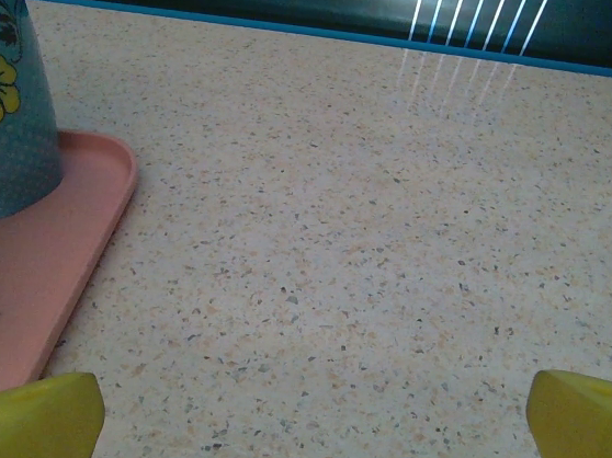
Input: Looking at this photo, what's the depth of the point at [154, 219] in inches?
Output: 8.8
Input: Tell me the distance from the viewpoint to the point at [302, 231]. Report lengths in inches.
Output: 8.9
Input: Camera-to-point at [18, 36] range in inches?
Output: 6.6
Input: Depth-wise, the point at [284, 112] or the point at [542, 96]: which comes first?
Output: point at [284, 112]
Input: What distance is the point at [180, 58] from the camera at in inches?
Output: 13.4
